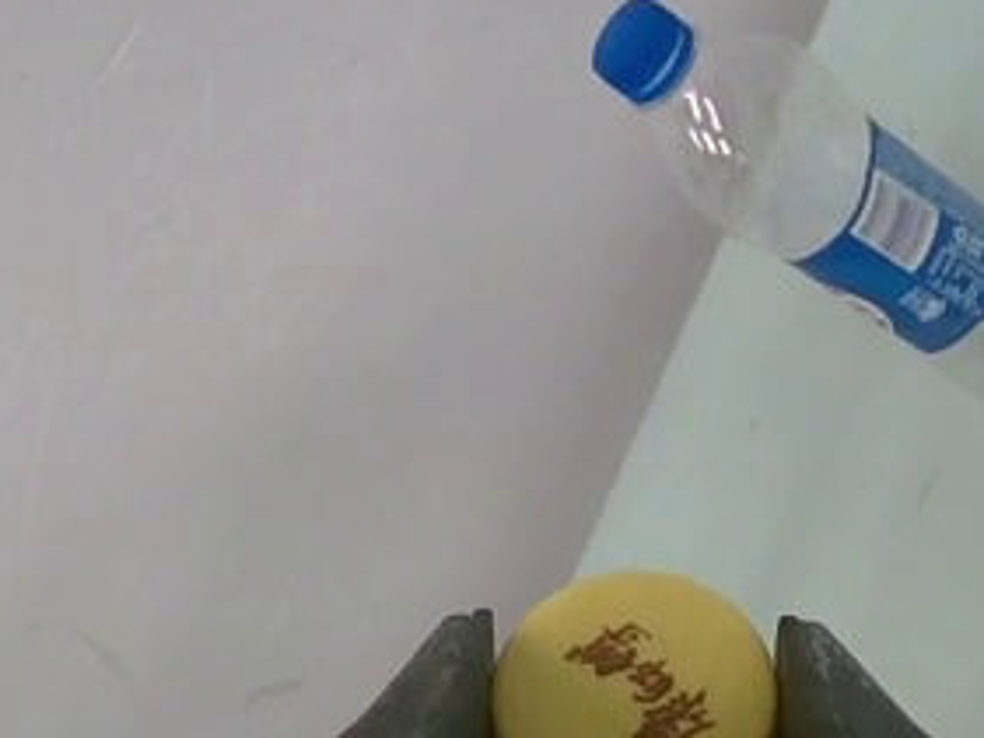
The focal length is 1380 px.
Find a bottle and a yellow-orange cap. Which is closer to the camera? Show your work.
Bottle: pixel (765, 141), depth ~ 45.3 cm
Yellow-orange cap: pixel (632, 708), depth ~ 13.2 cm
Comparison: 13.2 < 45.3
Closer: yellow-orange cap
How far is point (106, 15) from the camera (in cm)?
67.2
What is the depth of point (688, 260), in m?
0.861
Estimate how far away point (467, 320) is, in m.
0.795
